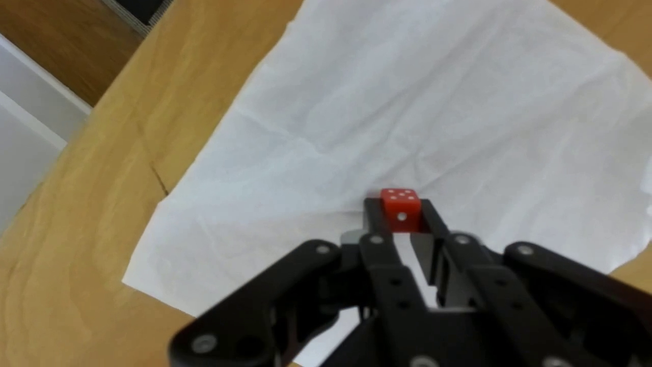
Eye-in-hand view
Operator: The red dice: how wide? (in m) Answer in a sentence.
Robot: The red dice is approximately 0.015 meters in width.
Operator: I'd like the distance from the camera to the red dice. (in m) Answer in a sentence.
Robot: The estimated depth of the red dice from the camera is 0.156 meters.
